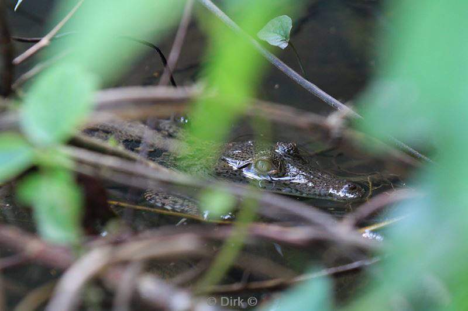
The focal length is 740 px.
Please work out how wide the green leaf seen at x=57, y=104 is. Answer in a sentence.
The width of the green leaf seen at x=57, y=104 is 0.030 metres.
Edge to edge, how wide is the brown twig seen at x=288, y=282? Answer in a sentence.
The width of the brown twig seen at x=288, y=282 is 0.004 metres.
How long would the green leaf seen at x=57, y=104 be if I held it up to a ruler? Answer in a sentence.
Measured end to end, the green leaf seen at x=57, y=104 is approximately 0.045 metres.
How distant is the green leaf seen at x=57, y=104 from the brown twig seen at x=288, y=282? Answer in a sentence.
The segment joining the brown twig seen at x=288, y=282 and the green leaf seen at x=57, y=104 has a length of 0.206 metres.
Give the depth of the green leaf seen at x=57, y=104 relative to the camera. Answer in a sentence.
The green leaf seen at x=57, y=104 is at a depth of 0.376 metres.
